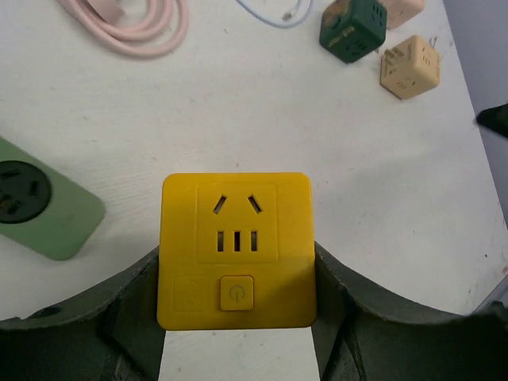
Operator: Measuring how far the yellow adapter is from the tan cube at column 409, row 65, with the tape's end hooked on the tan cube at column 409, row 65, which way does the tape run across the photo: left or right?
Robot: Left
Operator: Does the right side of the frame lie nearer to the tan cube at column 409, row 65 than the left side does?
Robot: Yes
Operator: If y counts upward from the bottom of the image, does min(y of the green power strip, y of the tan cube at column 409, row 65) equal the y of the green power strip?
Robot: Yes
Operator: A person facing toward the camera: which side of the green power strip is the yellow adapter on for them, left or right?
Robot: Left
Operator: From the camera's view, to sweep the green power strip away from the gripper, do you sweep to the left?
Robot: Yes
